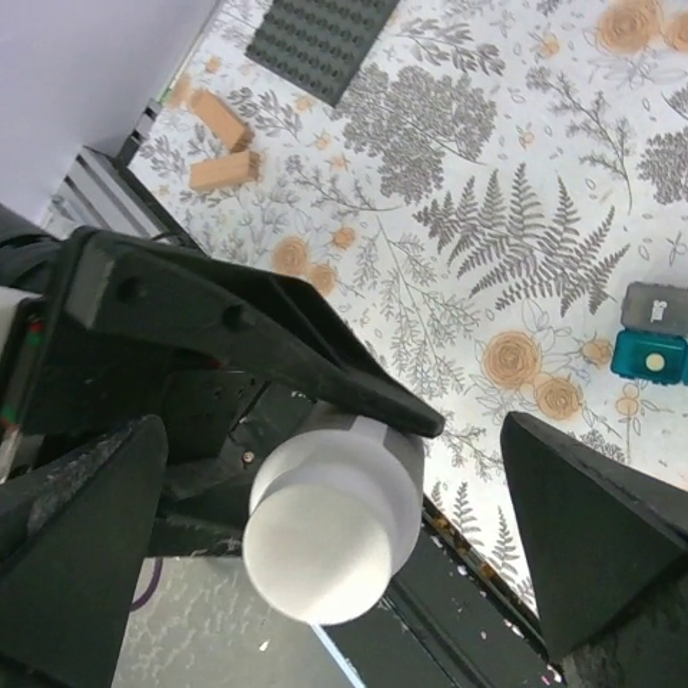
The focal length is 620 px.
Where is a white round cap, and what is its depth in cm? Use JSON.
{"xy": [314, 543], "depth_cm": 15.7}
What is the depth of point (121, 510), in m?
0.119
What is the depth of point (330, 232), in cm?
52.4
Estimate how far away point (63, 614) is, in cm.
9.6
